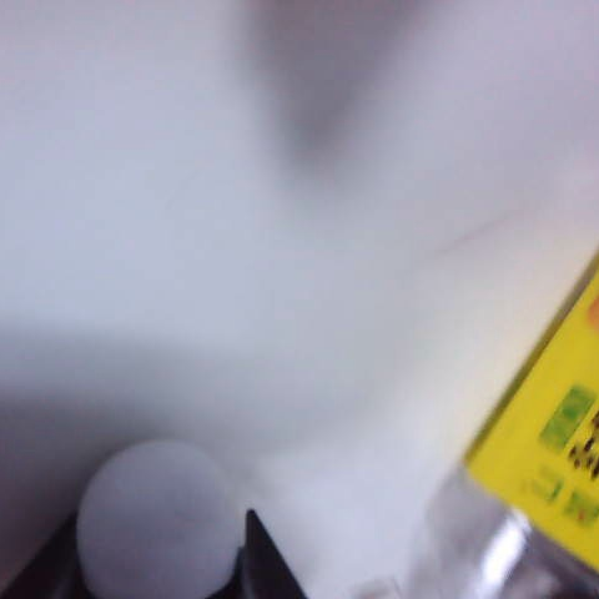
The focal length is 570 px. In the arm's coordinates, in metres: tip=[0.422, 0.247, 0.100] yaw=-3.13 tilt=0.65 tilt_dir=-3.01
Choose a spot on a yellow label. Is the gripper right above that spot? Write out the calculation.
Yellow label: pixel (543, 456)
Where the gripper would land: (168, 518)
Error right in the image ~ 0.114 m
Error up in the image ~ -0.036 m, ignoring height (the point only appears above the landing spot because of the viewpoint)
Image right, in the arm's axes = (cos(yaw), sin(yaw)) = (cos(-3.13), sin(-3.13)) = (-1.000, -0.012)
Image up, in the arm's axes = (-sin(yaw), cos(yaw)) = (0.012, -1.000)
Move = error right * image right + error up * image up = 0.114 * (-1.000, -0.012) + (-0.036) * (0.012, -1.000) = (-0.114, 0.035) m
Goal = tip + move = (0.422, 0.247) + (-0.114, 0.035) = (0.308, 0.282) m
Length of the move = sqrt((-0.114)**2 + 0.035**2) = 0.119 m
Lined up (within 0.02 m)? 0.119 >= 0.02, so no
